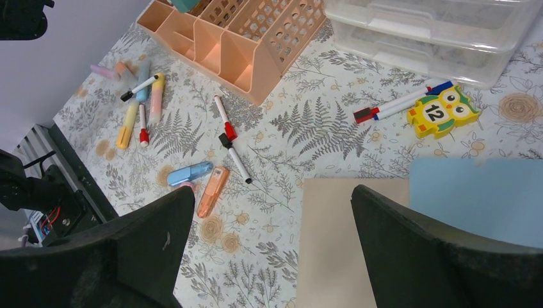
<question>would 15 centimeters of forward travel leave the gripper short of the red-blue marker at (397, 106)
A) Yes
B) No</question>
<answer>A) Yes</answer>
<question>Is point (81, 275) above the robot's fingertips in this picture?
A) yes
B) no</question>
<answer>B) no</answer>
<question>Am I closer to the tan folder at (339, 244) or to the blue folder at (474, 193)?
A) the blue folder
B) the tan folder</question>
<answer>B) the tan folder</answer>
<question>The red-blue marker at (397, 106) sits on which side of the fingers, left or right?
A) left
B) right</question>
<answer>B) right</answer>
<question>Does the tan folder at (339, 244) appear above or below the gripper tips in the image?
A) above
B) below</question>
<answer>B) below</answer>
